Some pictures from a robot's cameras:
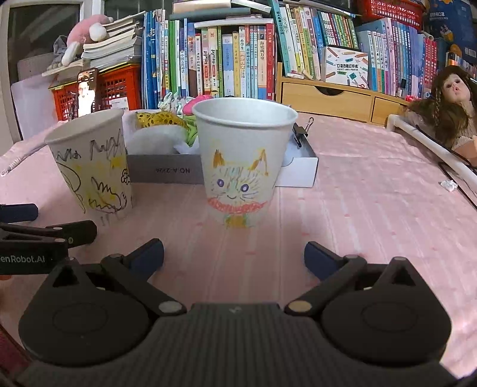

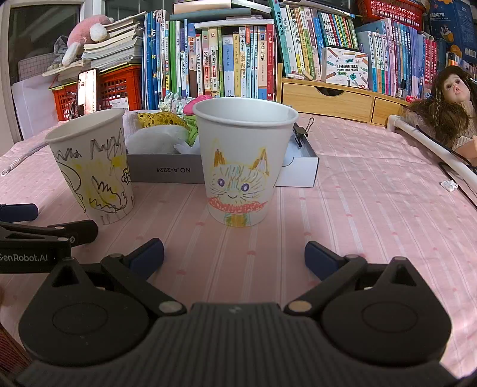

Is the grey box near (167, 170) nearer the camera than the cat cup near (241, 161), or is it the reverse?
the cat cup
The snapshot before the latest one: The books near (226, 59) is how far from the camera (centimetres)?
approx. 51.5 cm
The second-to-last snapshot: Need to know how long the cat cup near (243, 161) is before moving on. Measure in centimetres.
approx. 10.1 cm
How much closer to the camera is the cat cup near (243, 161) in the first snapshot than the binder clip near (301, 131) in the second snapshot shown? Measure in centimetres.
13.7 cm
